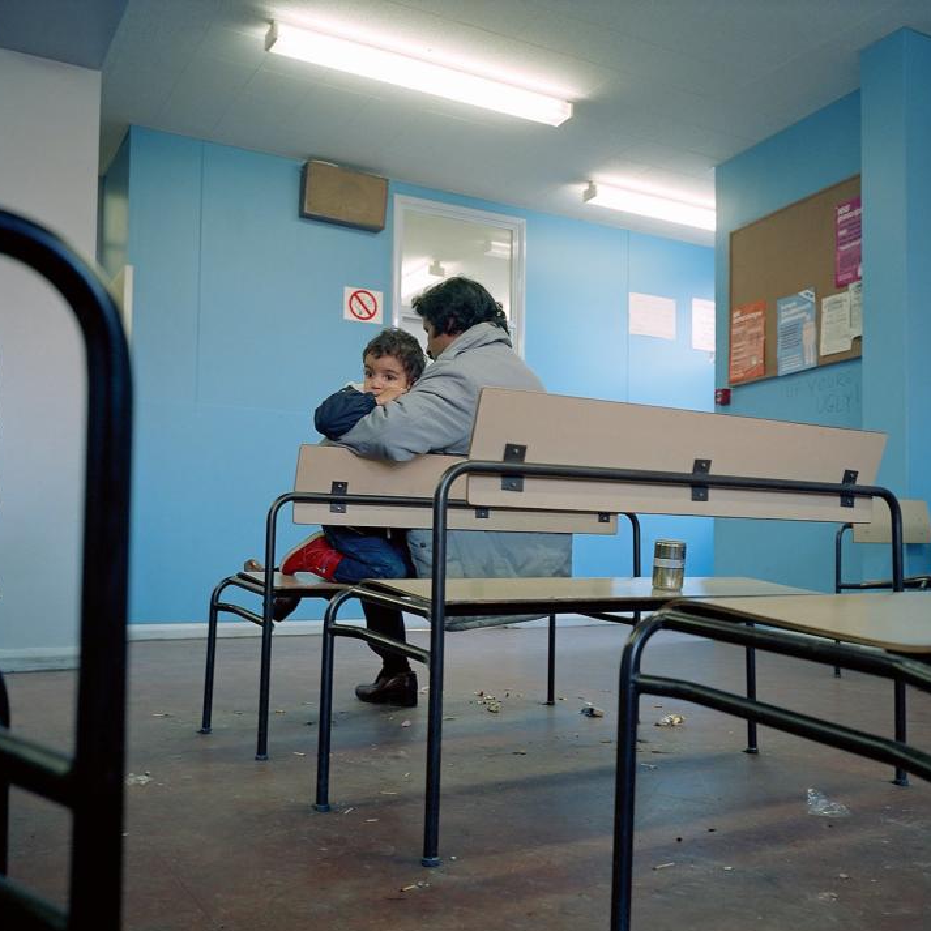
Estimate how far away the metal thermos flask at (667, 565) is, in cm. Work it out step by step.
Opposite edges: (670, 539), (667, 592)
True span ≈ 10.3 cm
Apparent span = sqrt((670 - 667)^2 + (592 - 539)^2) = 53 px
Focal length ≈ 950 px
Distance from the camera = focal length * true span / apparent span = 950 * 10.3 / 53 = 184.6 cm
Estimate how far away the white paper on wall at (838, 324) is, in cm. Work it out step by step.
Opposite edges: (836, 294), (836, 354)
True span ≈ 29.6 cm
Apparent span = 354 - 294 = 60 px
Distance from the camera = focal length * true span / apparent span = 950 * 29.6 / 60 = 468.7 cm
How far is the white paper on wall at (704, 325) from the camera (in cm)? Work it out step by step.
Opposite edges: (703, 298), (703, 352)
True span ≈ 38.4 cm
Apparent span = 352 - 298 = 54 px
Distance from the camera = focal length * true span / apparent span = 950 * 38.4 / 54 = 675.6 cm
